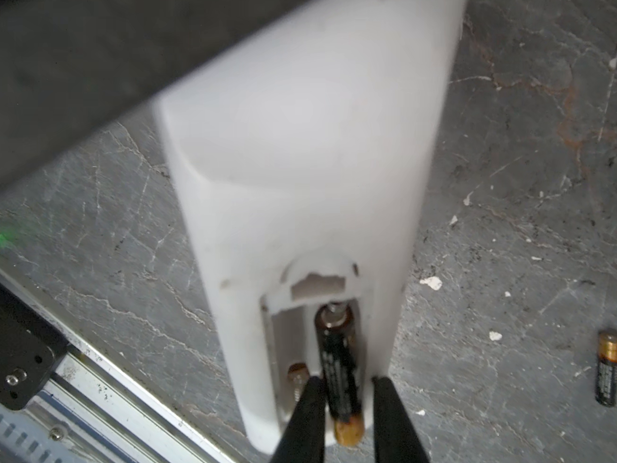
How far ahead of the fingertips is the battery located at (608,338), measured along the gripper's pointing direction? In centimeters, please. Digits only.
7.2

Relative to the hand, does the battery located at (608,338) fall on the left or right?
right

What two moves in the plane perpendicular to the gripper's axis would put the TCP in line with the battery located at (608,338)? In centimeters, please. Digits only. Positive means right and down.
[15.4, 6.0]

